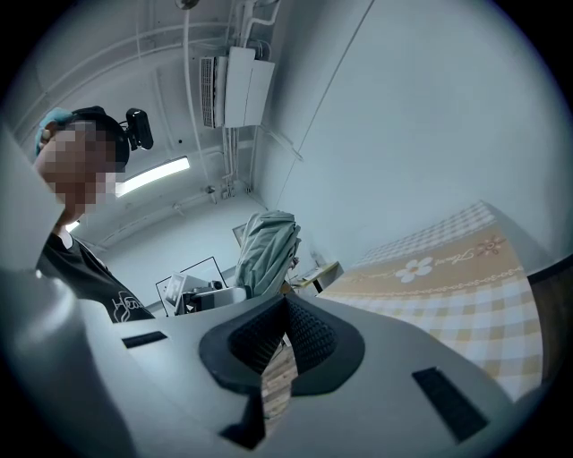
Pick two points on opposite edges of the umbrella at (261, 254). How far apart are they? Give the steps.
Physical span ≈ 7.4 cm
Endpoints: (239, 249), (291, 261)
Span in the image = √((291 − 239)² + (261 − 249)²) = 53 px
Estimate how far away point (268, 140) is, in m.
1.67
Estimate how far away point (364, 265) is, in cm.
88.4
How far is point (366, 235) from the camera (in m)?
1.14
